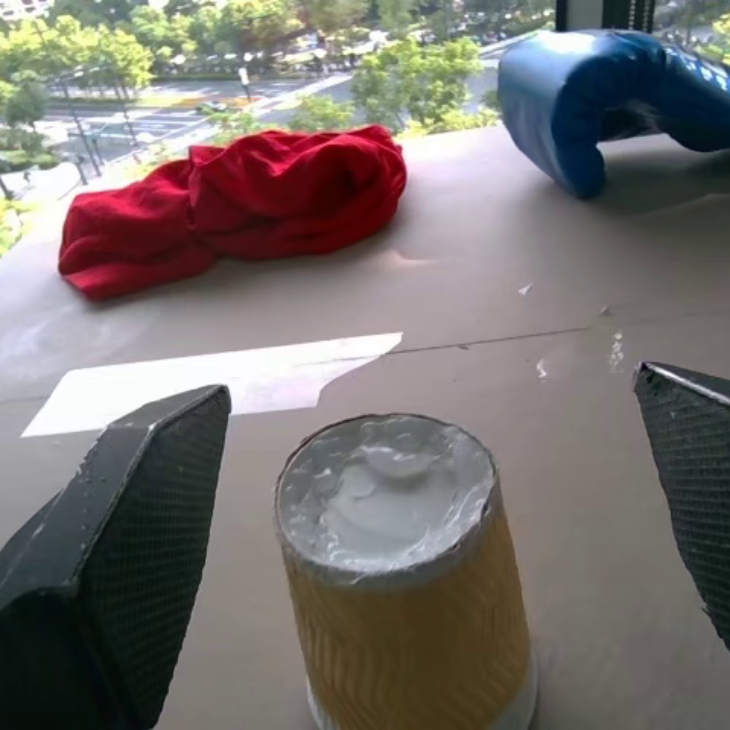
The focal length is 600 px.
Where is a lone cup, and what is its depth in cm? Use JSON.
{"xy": [400, 578], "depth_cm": 11.9}
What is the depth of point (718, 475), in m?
0.078
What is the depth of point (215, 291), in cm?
41.7
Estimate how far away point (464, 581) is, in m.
0.124
